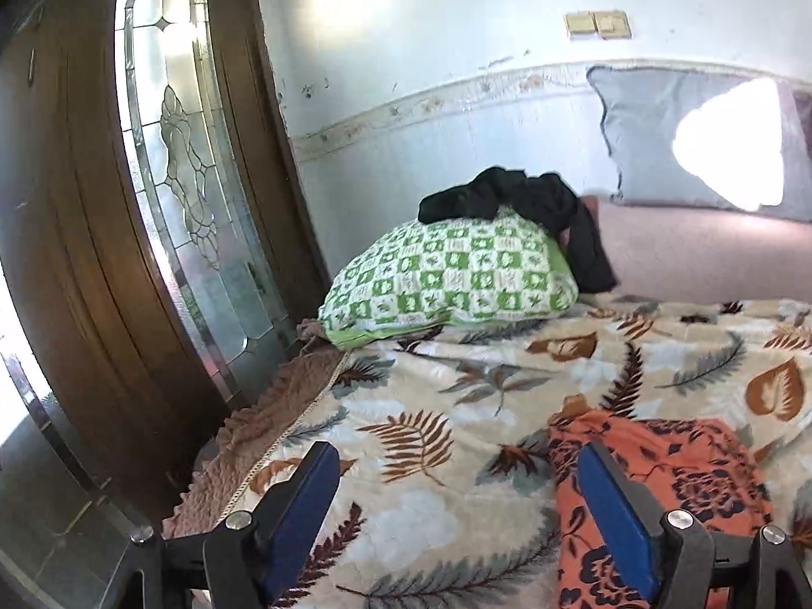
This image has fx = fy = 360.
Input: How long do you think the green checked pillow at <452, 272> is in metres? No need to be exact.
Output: 0.50 m.
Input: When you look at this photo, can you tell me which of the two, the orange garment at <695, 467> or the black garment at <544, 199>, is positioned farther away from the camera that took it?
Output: The black garment.
